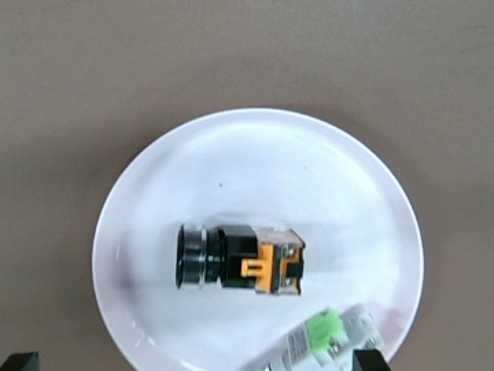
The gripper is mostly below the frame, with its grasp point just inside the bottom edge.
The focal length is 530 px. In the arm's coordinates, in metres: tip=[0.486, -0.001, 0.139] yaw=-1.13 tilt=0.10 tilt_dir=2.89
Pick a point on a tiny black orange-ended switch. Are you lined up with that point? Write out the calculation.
Tiny black orange-ended switch: pixel (235, 254)
Going straight down, the gripper lands at: (222, 234)
Gap right in the image ≈ 0.007 m
Gap up in the image ≈ -0.007 m
Image right, in the arm's axes = (cos(yaw), sin(yaw)) = (cos(-1.13), sin(-1.13)) = (0.427, -0.904)
Image up, in the arm's axes = (-sin(yaw), cos(yaw)) = (0.904, 0.427)
Move = gap right × image right + gap up × image up = 0.007 × (0.427, -0.904) + (-0.007) × (0.904, 0.427) = (-0.003, -0.009) m
Target = tip + move = (0.486, -0.001) + (-0.003, -0.009) = (0.483, -0.010) m
Length of the move = √((-0.003)² + (-0.009)²) = 0.009 m
Lined up (within 0.02 m)? 0.009 < 0.02, so yes
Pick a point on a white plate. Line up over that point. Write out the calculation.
White plate: pixel (265, 168)
Going straight down, the gripper lands at: (222, 234)
Gap right in the image ≈ 0.023 m
Gap up in the image ≈ 0.031 m
Image right, in the arm's axes = (cos(yaw), sin(yaw)) = (cos(-1.13), sin(-1.13)) = (0.427, -0.904)
Image up, in the arm's axes = (-sin(yaw), cos(yaw)) = (0.904, 0.427)
Move = gap right × image right + gap up × image up = 0.023 × (0.427, -0.904) + 0.031 × (0.904, 0.427) = (0.038, -0.008) m
Target = tip + move = (0.486, -0.001) + (0.038, -0.008) = (0.524, -0.009) m
Length of the move = √(0.038² + (-0.008)²) = 0.039 m
Lined up before moving (within 0.02 m)? 0.039 ≥ 0.02, so no
